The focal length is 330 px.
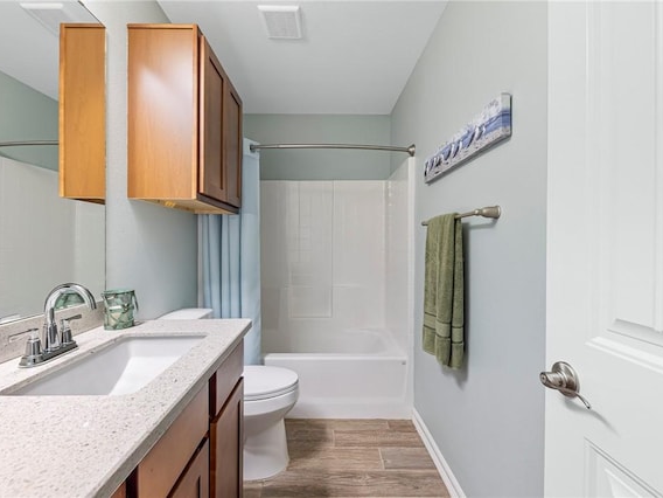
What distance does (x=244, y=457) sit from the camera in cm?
174

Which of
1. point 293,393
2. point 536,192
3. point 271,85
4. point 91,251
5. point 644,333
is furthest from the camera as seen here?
point 271,85

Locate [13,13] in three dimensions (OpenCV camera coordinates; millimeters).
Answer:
(-895, -662, 914)

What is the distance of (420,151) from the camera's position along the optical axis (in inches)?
85.4

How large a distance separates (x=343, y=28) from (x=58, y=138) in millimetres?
1522

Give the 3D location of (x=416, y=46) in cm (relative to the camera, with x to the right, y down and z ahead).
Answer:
(51, -123, 204)

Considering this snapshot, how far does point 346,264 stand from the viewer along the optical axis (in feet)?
10.1

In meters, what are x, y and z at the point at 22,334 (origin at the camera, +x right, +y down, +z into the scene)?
(-0.87, 0.24, 0.92)

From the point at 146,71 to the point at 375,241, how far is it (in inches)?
84.7

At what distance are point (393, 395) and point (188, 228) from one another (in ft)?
5.81

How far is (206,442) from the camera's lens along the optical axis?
94 centimetres

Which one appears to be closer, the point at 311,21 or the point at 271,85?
the point at 311,21

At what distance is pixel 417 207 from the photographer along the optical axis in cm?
225

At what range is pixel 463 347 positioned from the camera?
57.2 inches

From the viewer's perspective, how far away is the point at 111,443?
0.53 m

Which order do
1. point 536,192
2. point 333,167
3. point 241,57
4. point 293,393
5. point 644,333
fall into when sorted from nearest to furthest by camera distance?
point 644,333 < point 536,192 < point 293,393 < point 241,57 < point 333,167

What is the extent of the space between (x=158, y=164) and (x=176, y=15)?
0.96 metres

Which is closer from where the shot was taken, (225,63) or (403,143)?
(225,63)

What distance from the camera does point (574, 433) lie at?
0.64 m

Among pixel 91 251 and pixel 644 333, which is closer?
pixel 644 333

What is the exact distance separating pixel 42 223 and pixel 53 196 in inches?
4.0

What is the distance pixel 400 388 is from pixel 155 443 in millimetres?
1939

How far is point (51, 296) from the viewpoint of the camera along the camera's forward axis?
0.93 meters
